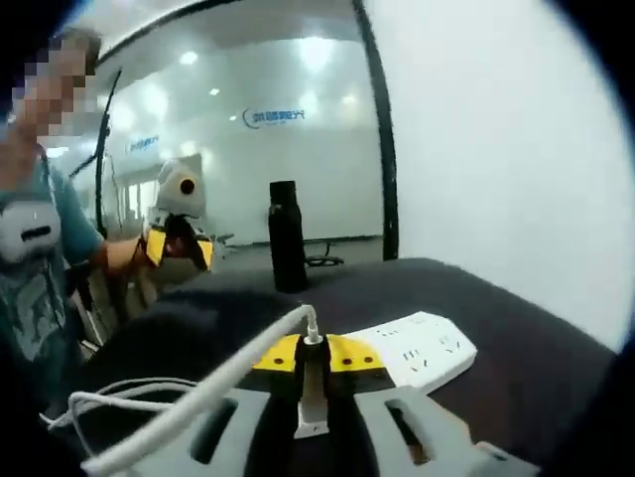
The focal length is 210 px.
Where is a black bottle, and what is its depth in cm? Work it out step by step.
Position in the image: (287, 238)
Endpoints: (270, 239), (301, 235)
Apparent size = √((301 − 270)² + (239 − 235)²) = 31 px
Actual size ≈ 6.0 cm
Distance from the camera = focal length × actual size / apparent size = 210 × 6.0 / 31 = 40.6 cm
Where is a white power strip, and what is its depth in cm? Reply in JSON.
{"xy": [421, 353], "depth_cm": 15.3}
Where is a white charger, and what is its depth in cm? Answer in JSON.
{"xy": [313, 397], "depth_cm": 9.9}
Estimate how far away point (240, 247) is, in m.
0.766
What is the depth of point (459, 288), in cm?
33.6
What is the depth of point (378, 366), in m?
0.074
